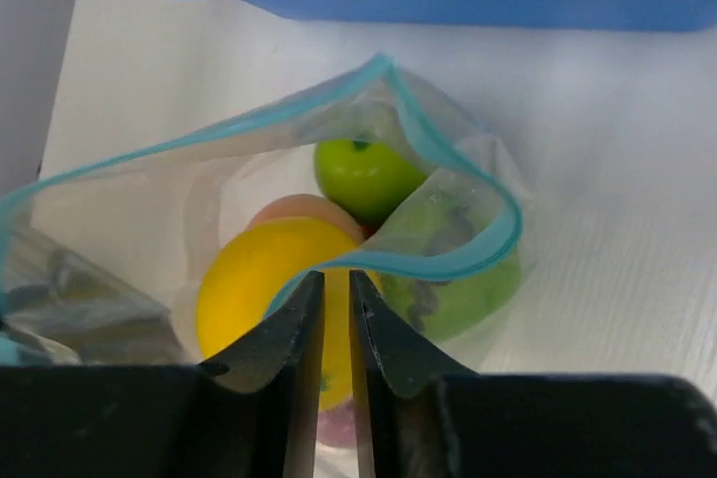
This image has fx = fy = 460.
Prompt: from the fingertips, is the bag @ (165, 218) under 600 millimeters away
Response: Yep

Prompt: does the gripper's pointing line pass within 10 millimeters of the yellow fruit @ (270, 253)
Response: Nope

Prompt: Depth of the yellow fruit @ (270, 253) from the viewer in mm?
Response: 176

